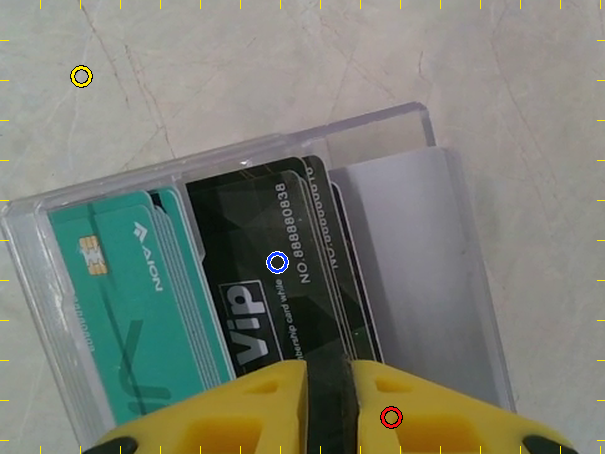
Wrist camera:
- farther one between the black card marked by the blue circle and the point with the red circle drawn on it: the black card marked by the blue circle
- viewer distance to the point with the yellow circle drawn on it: 159 millimeters
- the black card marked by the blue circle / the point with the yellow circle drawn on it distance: 93 millimeters
